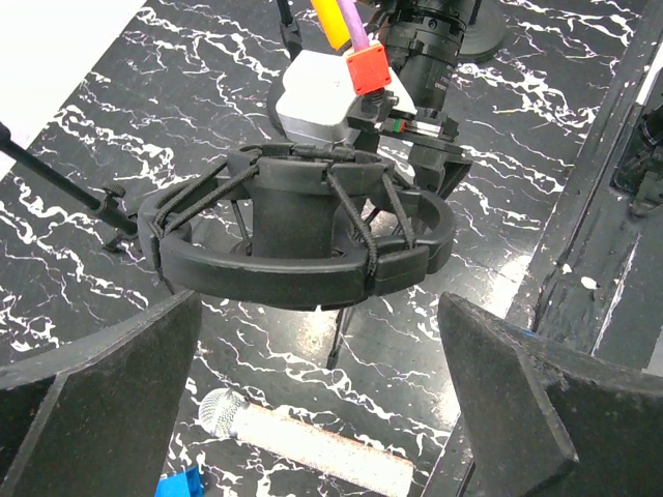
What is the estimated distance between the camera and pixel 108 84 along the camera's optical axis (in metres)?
0.624

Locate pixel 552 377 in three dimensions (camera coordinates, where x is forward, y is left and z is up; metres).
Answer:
(0.077, -0.044, -0.024)

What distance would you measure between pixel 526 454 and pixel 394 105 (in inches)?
6.75

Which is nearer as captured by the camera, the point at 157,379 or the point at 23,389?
the point at 23,389

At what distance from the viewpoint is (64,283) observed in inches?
21.11

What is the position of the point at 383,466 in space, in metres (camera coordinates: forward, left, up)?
(0.409, -0.061, -0.218)

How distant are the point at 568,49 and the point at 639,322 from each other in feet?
1.261

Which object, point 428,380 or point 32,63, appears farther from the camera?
point 32,63

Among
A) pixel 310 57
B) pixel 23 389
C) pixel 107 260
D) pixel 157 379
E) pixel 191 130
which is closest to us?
pixel 23 389

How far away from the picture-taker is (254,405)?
0.447m

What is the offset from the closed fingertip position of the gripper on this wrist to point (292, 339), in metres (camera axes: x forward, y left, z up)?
(0.339, 0.036, -0.087)

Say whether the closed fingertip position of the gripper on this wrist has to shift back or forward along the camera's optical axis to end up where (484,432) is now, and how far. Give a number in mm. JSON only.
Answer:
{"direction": "back", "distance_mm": 41}

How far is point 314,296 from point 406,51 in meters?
0.211

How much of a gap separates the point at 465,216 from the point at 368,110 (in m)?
0.348

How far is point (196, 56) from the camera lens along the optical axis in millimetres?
623

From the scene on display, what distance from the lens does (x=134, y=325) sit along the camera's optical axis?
10.5 centimetres

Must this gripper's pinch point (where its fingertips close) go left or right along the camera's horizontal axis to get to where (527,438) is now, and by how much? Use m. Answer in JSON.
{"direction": "right", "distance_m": 0.045}

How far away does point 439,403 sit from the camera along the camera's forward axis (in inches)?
17.84

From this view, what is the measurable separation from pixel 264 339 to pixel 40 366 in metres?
0.421

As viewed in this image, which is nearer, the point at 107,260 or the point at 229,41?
the point at 107,260

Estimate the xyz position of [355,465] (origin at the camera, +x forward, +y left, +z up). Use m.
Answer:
(0.409, -0.032, -0.217)

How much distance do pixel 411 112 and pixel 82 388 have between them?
0.732 feet

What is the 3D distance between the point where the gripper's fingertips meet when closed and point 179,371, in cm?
5.3

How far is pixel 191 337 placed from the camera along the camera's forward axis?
14.0cm

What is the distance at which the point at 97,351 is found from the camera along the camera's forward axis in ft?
0.287

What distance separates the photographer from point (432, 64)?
26.3cm

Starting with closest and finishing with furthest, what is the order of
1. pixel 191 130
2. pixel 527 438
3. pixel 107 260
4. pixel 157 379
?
pixel 527 438, pixel 157 379, pixel 107 260, pixel 191 130
